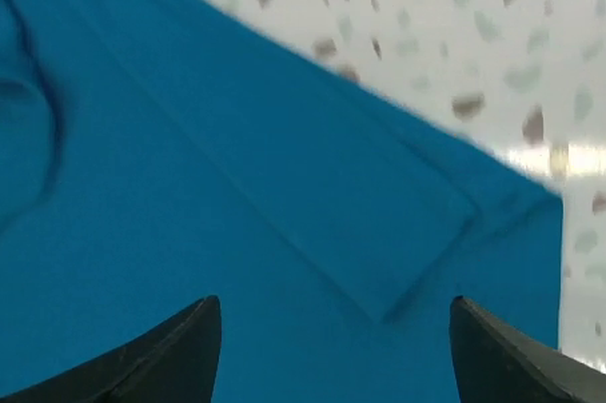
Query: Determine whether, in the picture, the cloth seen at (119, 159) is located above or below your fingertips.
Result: Above
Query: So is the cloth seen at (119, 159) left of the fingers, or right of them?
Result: Left
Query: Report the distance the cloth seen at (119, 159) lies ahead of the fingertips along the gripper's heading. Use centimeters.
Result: 18.3 centimeters
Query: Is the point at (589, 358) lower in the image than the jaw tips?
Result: Yes
